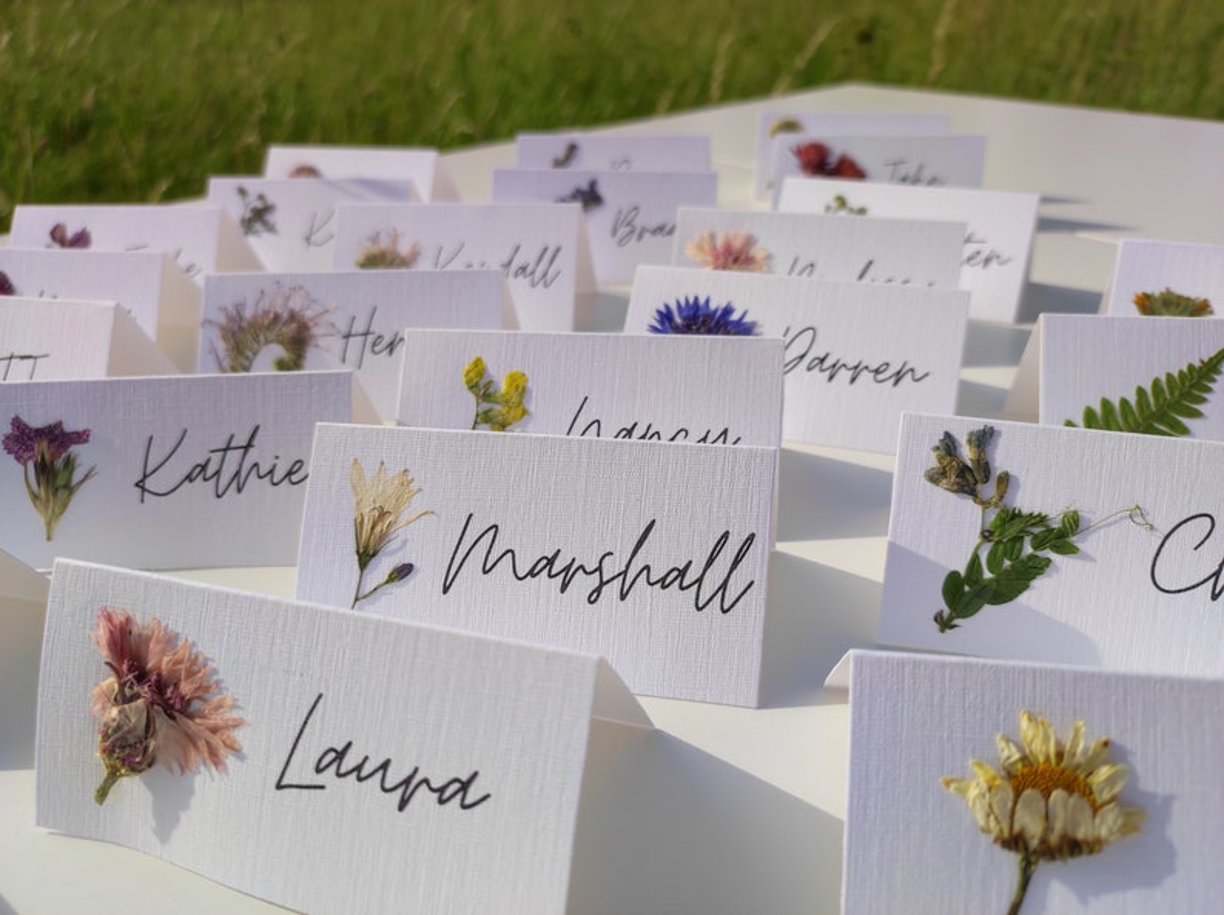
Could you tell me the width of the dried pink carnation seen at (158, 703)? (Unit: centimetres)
My estimate is 2.1 cm.
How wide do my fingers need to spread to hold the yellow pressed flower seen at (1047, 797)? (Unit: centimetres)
My estimate is 3.1 cm.
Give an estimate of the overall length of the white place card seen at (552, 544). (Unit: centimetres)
8.7 cm or so.
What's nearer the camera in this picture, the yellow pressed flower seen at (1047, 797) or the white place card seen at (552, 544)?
The yellow pressed flower is closest.
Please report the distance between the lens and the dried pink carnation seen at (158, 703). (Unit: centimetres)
37.2 cm, roughly.
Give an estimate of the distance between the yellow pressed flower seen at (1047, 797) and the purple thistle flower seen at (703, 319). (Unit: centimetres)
Straight line: 21.0 cm.
